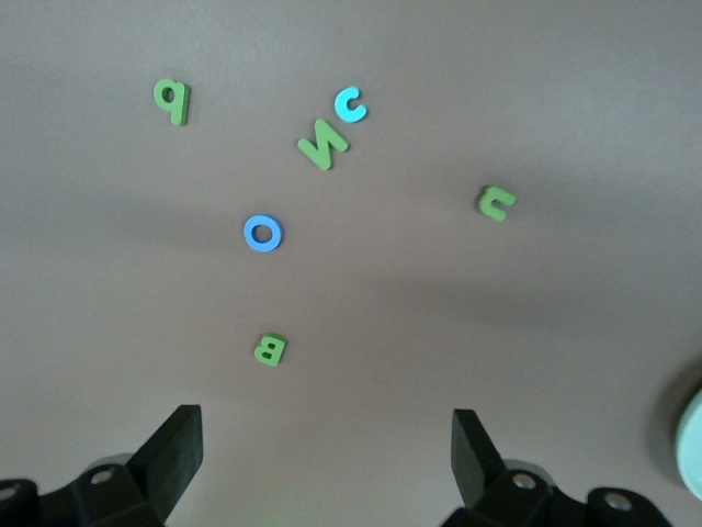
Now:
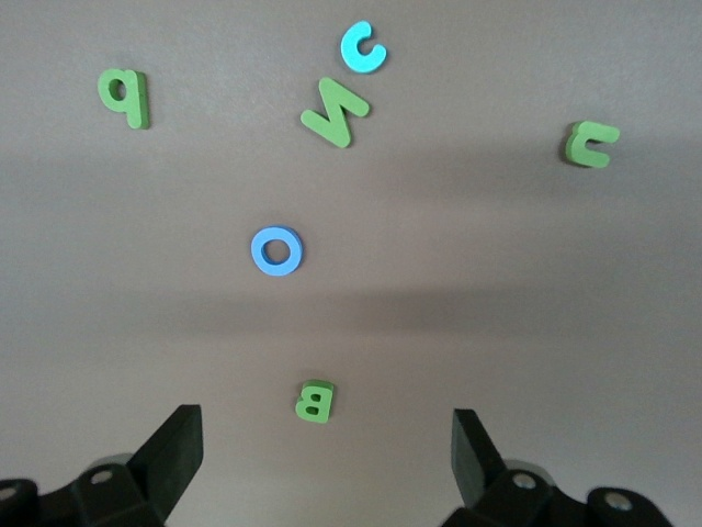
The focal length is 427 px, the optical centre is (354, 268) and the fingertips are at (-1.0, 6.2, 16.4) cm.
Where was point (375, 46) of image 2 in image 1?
[359, 105]
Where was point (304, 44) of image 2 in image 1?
[310, 92]
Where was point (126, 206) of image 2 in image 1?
[156, 178]
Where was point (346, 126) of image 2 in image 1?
[329, 155]
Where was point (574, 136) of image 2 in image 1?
[485, 195]
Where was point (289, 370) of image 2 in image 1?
[254, 322]
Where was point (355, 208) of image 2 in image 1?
[326, 213]
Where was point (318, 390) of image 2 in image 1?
[274, 341]
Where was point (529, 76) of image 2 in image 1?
[461, 148]
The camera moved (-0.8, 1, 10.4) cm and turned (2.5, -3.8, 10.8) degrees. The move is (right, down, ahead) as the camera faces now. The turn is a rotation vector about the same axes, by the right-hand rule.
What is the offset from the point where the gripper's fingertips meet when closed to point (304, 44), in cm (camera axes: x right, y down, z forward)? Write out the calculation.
Match in image 1: (310, 92)
Lens distortion: small
Corrected for the turn = (310, 92) rotated by (-2.5, 3.8, -10.8) degrees = (309, 123)
Parallax in y = 123 - 44 = 79 px
Pixels from centre = 123 - 268 = -145 px
Depth = (focal length * move down - pixels from centre * move ahead) / parallax = (427 * 1 - (-145) * 10.4) / 79 = (427 - (-1508)) / 79 = 1935 / 79 = 24.5 cm
Right of the camera = (x - centre x) * depth / focal length = (304 - 354) * 24.5 / 427 = -2.9 cm
Down from the camera = (y - centre y) * depth / focal length = (44 - 268) * 24.5 / 427 = -12.9 cm
Offset = (right, down, depth) - fingertips = (-2.9, -12.9, 24.5) - (-1.0, 6.2, 16.4) = (-1.9, -19.1, 8.1) cm
Between the fingers? no
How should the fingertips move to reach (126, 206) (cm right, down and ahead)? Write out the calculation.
Match in image 1: (156, 178)
Lens distortion: small
Corrected for the turn = (156, 178) rotated by (-2.5, 3.8, -10.8) degrees = (179, 234)
Parallax in x = 179 - 126 = 53 px
Pixels from centre = 179 - 354 = -175 px
Depth = (focal length * move right - pixels from centre * move ahead) / parallax = (427 * (-0.8) - (-175) * 10.4) / 53 = (-341.6 - (-1820)) / 53 = 1478.4 / 53 = 27.9 cm
Right of the camera = (x - centre x) * depth / focal length = (126 - 354) * 27.9 / 427 = -14.9 cm
Down from the camera = (y - centre y) * depth / focal length = (206 - 268) * 27.9 / 427 = -4.1 cm
Offset = (right, down, depth) - fingertips = (-14.9, -4.1, 27.9) - (-1.0, 6.2, 16.4) = (-13.9, -10.3, 11.5) cm
Between the fingers? no
